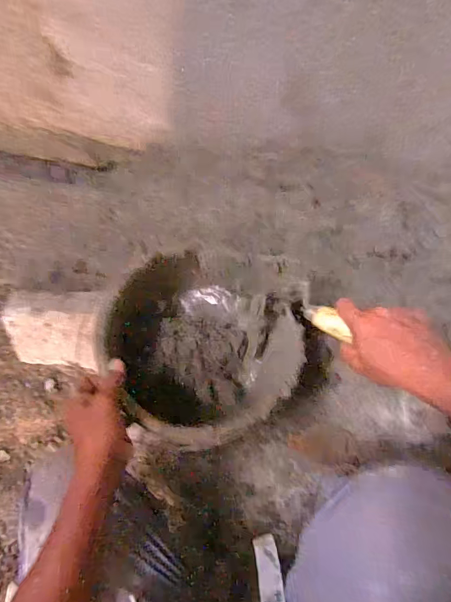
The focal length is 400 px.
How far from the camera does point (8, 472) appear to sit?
0.762 meters

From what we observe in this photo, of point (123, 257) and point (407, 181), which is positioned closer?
point (407, 181)

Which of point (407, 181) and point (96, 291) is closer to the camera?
point (407, 181)

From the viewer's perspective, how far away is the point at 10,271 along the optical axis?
73.8 cm

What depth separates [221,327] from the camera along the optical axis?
1.957 feet

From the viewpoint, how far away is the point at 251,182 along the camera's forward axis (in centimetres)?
73.0

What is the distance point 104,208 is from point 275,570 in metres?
0.635

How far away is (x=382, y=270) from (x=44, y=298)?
0.570m

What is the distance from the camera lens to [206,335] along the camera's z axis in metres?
0.584

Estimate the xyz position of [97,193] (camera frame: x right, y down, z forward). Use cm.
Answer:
(-23.6, -19.3, 76.0)

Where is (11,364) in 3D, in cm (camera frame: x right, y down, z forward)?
(-43.0, 12.7, 78.6)

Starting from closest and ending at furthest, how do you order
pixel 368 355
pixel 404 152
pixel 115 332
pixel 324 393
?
pixel 368 355 < pixel 115 332 < pixel 404 152 < pixel 324 393

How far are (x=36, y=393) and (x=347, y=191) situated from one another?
0.680 metres

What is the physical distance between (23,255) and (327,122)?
557 mm

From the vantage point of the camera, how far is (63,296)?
2.302 ft

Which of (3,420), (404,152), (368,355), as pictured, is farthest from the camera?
(3,420)

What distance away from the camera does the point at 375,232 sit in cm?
66.8

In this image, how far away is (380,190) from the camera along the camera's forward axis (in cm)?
65.1

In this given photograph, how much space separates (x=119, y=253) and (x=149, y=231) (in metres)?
0.068

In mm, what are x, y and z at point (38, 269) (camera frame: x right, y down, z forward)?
(-341, -55, 735)

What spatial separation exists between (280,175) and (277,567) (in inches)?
22.80

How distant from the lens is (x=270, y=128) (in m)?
0.670

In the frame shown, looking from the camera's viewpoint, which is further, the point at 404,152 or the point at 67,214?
the point at 67,214
